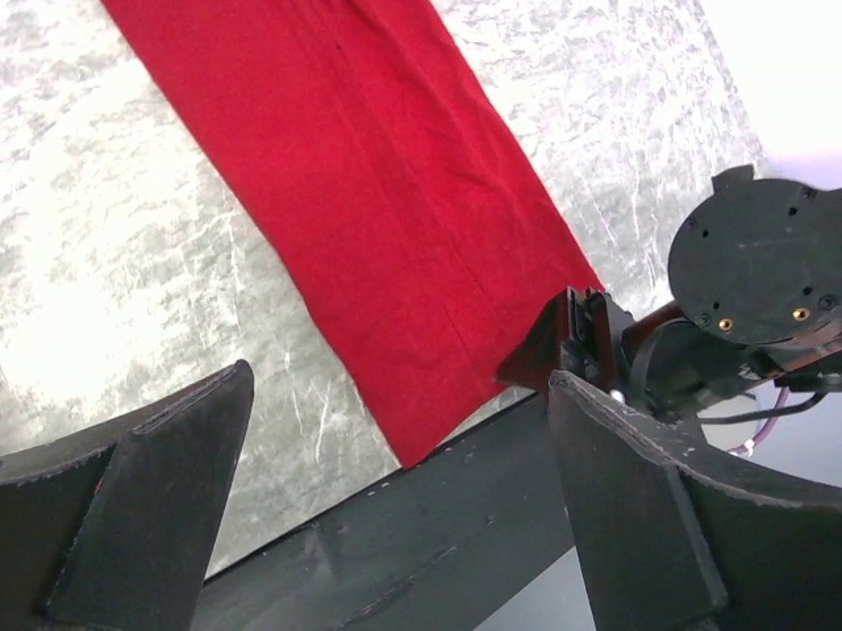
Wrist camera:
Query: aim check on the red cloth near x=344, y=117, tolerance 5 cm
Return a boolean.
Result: false
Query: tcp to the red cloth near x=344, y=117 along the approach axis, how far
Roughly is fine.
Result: The red cloth near x=344, y=117 is 11 in ahead.
